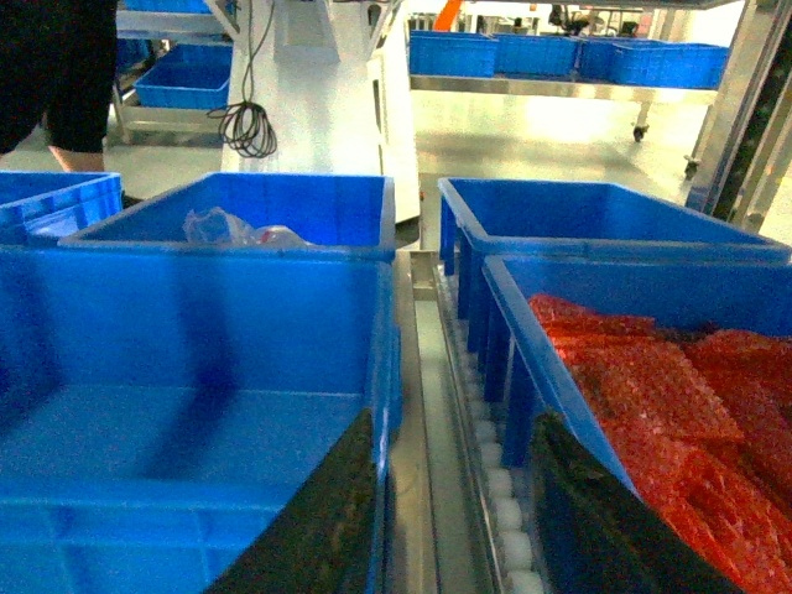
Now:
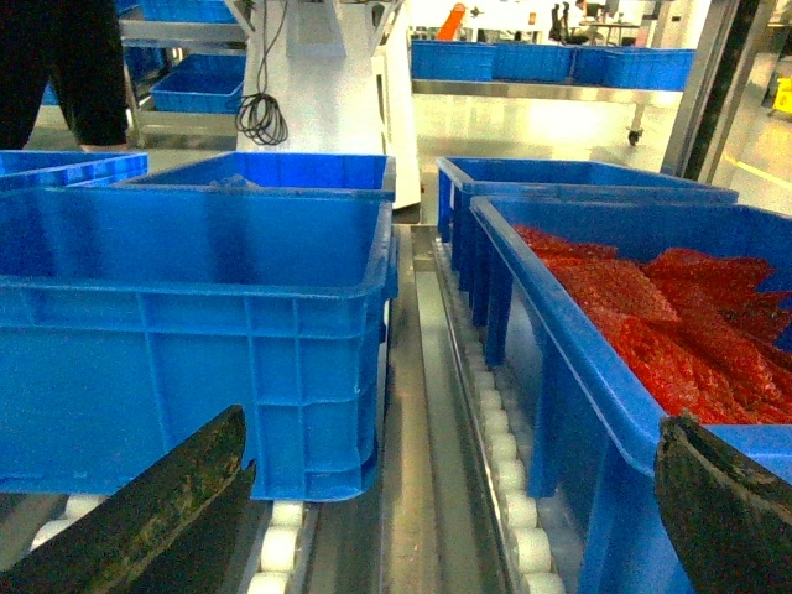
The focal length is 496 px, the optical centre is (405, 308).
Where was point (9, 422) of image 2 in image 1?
out of view
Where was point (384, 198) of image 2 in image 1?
[383, 259]
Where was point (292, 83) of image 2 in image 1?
[281, 89]
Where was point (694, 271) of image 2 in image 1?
[749, 357]
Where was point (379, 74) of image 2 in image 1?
[375, 80]
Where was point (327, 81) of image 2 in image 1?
[319, 87]
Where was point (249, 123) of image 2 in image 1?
[234, 133]
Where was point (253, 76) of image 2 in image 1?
[238, 82]
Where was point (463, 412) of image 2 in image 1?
[477, 527]
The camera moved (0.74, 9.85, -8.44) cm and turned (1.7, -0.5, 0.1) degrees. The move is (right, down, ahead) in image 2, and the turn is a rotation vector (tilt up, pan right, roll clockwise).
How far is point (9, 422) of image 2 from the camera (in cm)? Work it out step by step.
Same point in image 1: out of view, so can't triangulate
Depth by eye ≈ 30.7 cm
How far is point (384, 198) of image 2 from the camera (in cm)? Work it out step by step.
Same point in image 1: (383, 259)
Lens distortion: small
With the camera's turn undone = (383, 259) rotated by (-1.7, 0.5, -0.1) degrees = (387, 274)
Parallax in y = 274 − 198 = 76 px
Pixels from centre = 274 − 308 = -34 px
Depth = (focal length × move down − pixels from centre × move ahead) / parallax = (496 × 9.85 − (-34) × (-8.44)) / 76 = (4885.6 − 286.96) / 76 = 4598.64 / 76 = 60.5 cm
